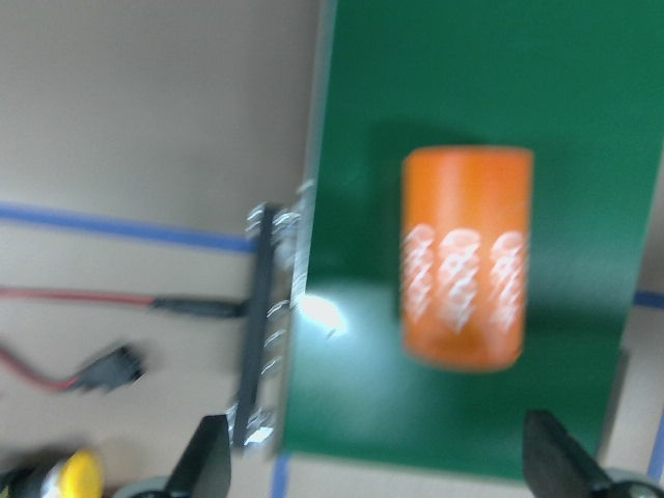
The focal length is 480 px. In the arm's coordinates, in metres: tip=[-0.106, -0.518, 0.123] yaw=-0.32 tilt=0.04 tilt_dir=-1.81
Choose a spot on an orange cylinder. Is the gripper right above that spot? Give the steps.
Orange cylinder: at (467, 194)
Going straight down, the gripper lands at: (361, 358)
Gap right in the image ≈ 0.039 m
Gap up in the image ≈ 0.075 m
Image right, in the arm's axes = (cos(yaw), sin(yaw)) = (cos(-0.32), sin(-0.32)) = (0.949, -0.315)
Image up, in the arm's axes = (-sin(yaw), cos(yaw)) = (0.315, 0.949)
Move = gap right * image right + gap up * image up = 0.039 * (0.949, -0.315) + 0.075 * (0.315, 0.949) = (0.061, 0.059) m
Target = tip + move = (-0.106, -0.518) + (0.061, 0.059) = (-0.045, -0.459) m
Length of the move = sqrt(0.061^2 + 0.059^2) = 0.085 m
Lined up (within 0.02 m)? 0.085 >= 0.02, so no
